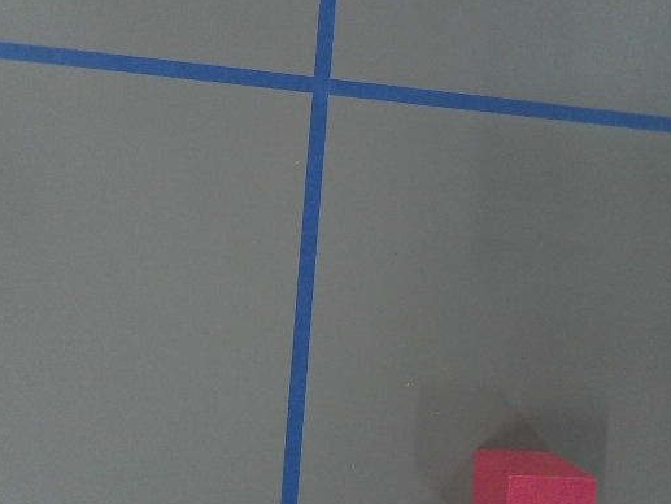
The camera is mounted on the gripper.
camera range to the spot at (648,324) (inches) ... 15.4
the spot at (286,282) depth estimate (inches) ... 14.2
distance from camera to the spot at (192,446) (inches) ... 13.8
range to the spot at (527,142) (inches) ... 15.1
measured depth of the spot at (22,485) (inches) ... 13.2
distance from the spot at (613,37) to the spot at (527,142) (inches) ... 3.6
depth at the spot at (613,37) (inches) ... 15.5
